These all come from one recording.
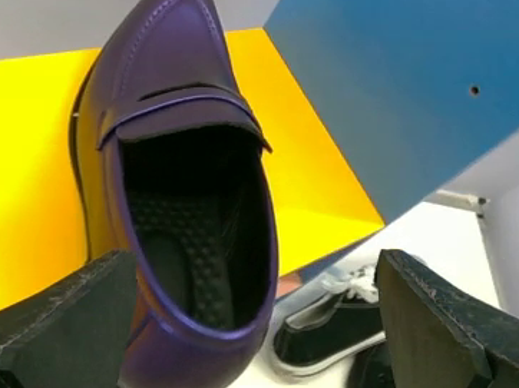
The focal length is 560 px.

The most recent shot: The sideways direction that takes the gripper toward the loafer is left.
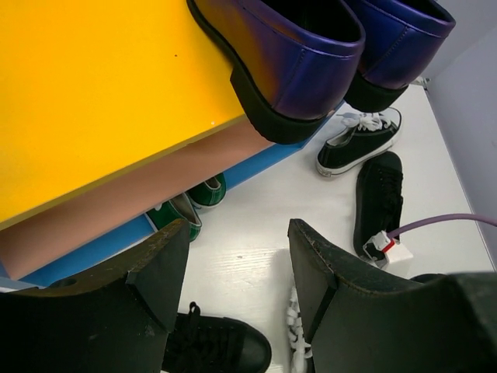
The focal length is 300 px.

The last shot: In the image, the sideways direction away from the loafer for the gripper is left.
